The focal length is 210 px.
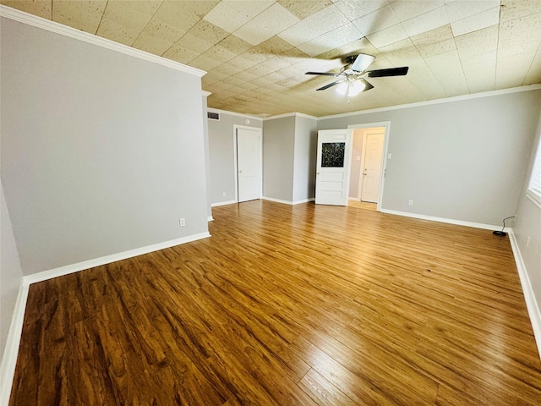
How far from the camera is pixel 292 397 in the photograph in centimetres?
116

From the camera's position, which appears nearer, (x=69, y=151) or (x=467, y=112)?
(x=69, y=151)

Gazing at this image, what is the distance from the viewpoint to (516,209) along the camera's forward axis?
11.9 feet

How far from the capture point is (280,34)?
210 cm

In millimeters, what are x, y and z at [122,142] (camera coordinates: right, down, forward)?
(-1764, -719, 2521)

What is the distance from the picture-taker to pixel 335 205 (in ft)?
19.6

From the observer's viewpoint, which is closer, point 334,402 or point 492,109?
point 334,402

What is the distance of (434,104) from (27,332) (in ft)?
21.2

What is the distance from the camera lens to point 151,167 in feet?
9.14

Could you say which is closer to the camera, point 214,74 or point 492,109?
point 214,74

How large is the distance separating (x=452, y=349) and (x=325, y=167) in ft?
16.1

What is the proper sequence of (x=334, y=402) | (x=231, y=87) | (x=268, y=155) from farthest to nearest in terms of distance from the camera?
(x=268, y=155), (x=231, y=87), (x=334, y=402)

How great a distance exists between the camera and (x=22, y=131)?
197cm

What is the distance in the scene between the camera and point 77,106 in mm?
2217

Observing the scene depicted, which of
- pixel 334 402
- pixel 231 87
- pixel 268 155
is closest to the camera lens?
pixel 334 402

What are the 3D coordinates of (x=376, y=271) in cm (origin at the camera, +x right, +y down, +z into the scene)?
(124, 80, 247)

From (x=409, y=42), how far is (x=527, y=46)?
3.99ft

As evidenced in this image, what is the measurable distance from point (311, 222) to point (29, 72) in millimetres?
4250

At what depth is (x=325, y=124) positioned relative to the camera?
6137 mm

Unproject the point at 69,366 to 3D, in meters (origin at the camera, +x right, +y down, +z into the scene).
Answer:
(-1.25, 1.02, 1.32)

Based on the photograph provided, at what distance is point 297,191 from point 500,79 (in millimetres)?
4217

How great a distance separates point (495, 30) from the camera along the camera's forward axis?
6.39 ft

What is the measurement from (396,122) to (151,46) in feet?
15.9
